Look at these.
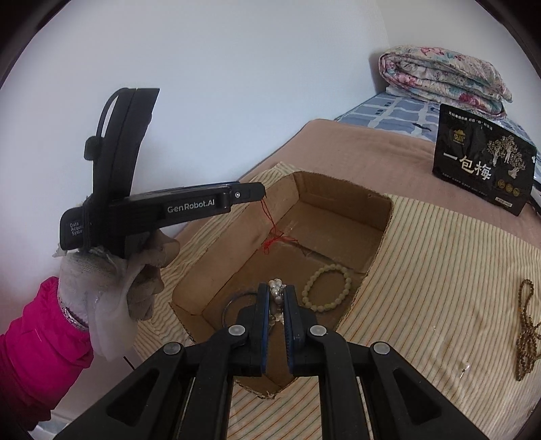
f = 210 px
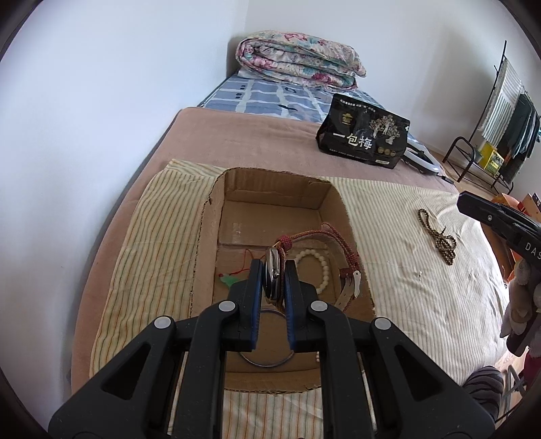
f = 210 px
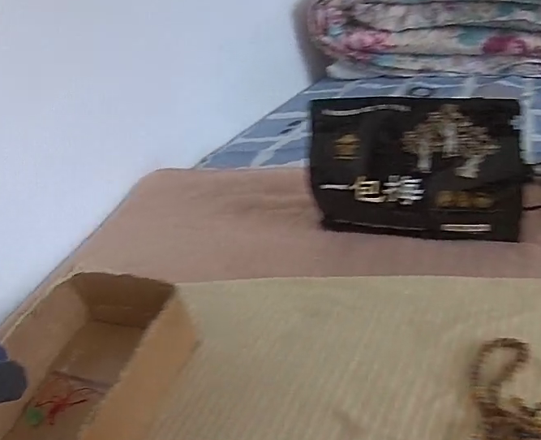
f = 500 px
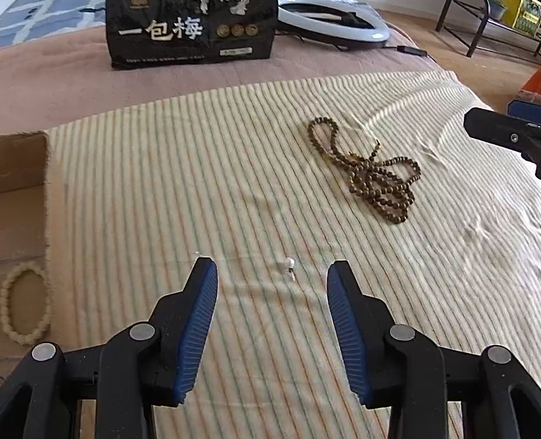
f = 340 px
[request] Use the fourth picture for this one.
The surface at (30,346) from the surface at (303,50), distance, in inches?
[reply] Best guess: 20.5 inches.
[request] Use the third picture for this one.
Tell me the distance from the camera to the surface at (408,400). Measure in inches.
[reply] 13.2 inches or so.
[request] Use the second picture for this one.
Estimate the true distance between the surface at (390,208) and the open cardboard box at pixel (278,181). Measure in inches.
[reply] approx 10.1 inches
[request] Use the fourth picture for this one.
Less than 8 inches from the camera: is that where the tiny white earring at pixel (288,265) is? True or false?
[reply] False.
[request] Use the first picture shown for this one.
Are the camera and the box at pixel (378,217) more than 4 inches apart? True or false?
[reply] True.
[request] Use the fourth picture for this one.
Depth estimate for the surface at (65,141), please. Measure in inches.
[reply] Maybe 11.8 inches.
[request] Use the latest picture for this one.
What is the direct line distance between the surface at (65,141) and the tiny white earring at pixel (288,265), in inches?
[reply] Around 10.3 inches, point to point.
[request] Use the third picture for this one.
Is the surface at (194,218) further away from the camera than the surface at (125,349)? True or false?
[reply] True.
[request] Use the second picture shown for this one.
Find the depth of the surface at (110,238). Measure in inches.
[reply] 9.5 inches.
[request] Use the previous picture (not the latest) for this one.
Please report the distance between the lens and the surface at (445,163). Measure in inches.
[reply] The depth is 19.3 inches.
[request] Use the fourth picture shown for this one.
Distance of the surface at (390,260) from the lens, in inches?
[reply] Roughly 11.0 inches.
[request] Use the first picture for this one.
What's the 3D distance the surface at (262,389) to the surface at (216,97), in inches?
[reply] The distance is about 19.4 inches.
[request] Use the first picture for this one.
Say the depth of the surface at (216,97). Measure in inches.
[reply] 14.2 inches or so.
